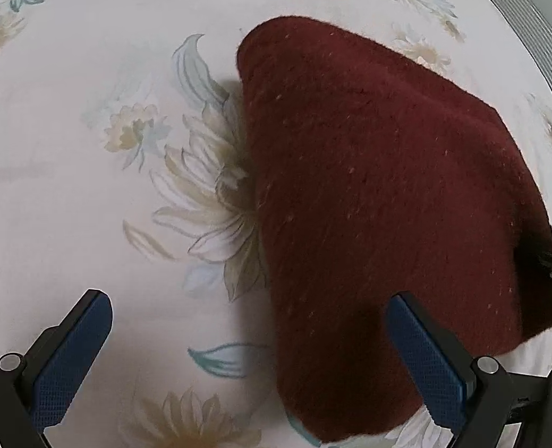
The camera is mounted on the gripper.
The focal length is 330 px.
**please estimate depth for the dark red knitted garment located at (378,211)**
About 15.2 cm

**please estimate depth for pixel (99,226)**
About 17.6 cm

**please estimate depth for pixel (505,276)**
About 17.9 cm

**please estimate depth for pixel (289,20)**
About 17.3 cm

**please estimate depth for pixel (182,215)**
About 19.6 cm

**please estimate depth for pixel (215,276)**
About 19.2 cm

